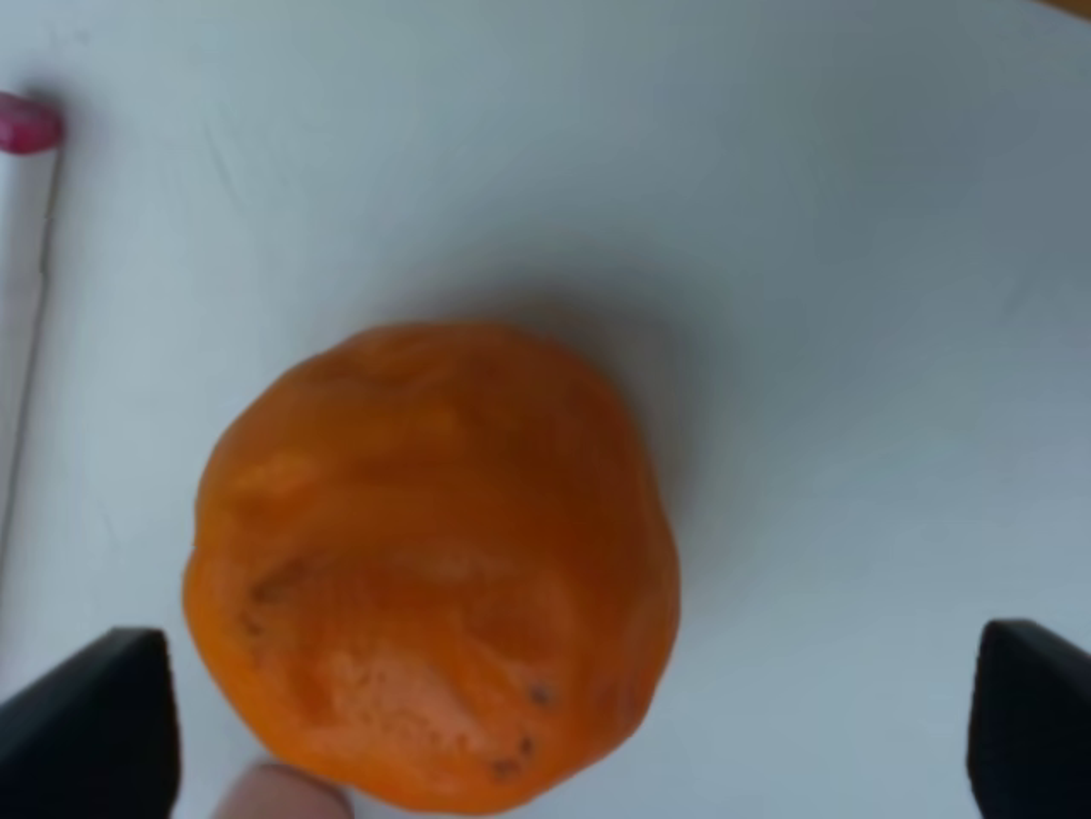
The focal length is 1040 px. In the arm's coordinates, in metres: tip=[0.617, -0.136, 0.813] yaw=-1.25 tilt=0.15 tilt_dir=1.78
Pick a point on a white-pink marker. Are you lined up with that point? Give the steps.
White-pink marker: at (31, 128)
Where the gripper would land: (583, 598)
Offset right in the image ≈ -0.094 m
Offset up in the image ≈ 0.051 m
Image right, in the arm's axes = (cos(yaw), sin(yaw)) = (cos(-1.25), sin(-1.25)) = (0.315, -0.949)
Image up, in the arm's axes = (-sin(yaw), cos(yaw)) = (0.949, 0.315)
Move = offset right · image right + offset up · image up = -0.094 · (0.315, -0.949) + 0.051 · (0.949, 0.315) = (0.019, 0.105) m
New position = tip + move = (0.617, -0.136) + (0.019, 0.105) = (0.636, -0.031) m
Distance to move = √(0.019² + 0.105²) = 0.107 m
Lined up (within 0.02 m)? 0.107 ≥ 0.02, so no
